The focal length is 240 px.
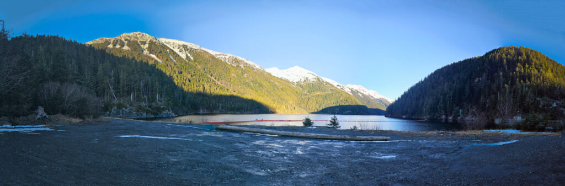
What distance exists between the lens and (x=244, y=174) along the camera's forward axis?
779cm

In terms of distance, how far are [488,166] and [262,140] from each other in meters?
12.5

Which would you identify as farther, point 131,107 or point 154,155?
point 131,107

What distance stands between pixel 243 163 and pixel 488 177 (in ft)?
25.3

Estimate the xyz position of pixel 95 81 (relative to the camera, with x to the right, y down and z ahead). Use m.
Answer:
(-58.32, -3.45, 74.94)

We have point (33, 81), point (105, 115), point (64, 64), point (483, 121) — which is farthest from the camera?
point (105, 115)

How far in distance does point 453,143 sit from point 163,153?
16.9 metres

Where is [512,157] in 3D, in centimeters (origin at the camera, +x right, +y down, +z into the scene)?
(777, 218, 812)

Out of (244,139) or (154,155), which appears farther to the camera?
(244,139)

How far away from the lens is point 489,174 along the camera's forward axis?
21.6 feet

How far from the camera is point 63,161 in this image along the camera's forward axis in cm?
718

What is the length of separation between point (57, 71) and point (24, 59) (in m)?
5.84

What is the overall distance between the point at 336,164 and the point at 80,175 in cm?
830

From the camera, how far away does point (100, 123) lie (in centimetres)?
2497

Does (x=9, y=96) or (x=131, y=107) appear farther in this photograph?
(x=131, y=107)

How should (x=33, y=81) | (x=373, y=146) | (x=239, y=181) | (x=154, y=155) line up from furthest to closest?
(x=33, y=81), (x=373, y=146), (x=154, y=155), (x=239, y=181)

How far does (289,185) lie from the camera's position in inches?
270

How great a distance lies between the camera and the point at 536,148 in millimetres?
9164

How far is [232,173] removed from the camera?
778 cm

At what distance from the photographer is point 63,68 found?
1955 inches

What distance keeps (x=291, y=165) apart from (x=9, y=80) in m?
27.8

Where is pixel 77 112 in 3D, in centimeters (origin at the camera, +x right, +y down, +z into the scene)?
(-2406, 227, 2817)

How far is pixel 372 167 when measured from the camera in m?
9.20
